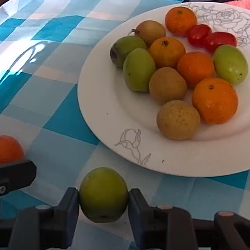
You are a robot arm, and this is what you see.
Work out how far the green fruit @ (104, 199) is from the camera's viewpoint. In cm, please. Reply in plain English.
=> The estimated depth of the green fruit @ (104, 199) from the camera is 13.1 cm.
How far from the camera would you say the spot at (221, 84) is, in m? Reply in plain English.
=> The camera is separated from the spot at (221, 84) by 0.181 m.
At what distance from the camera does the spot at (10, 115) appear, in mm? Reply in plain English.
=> The distance from the camera to the spot at (10, 115) is 253 mm.
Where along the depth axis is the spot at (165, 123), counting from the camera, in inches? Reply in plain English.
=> The range from the camera to the spot at (165, 123) is 7.2 in.
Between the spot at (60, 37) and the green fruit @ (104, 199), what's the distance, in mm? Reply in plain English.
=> A straight line from the spot at (60, 37) to the green fruit @ (104, 199) would be 246 mm long.
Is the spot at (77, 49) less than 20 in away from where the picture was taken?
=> yes
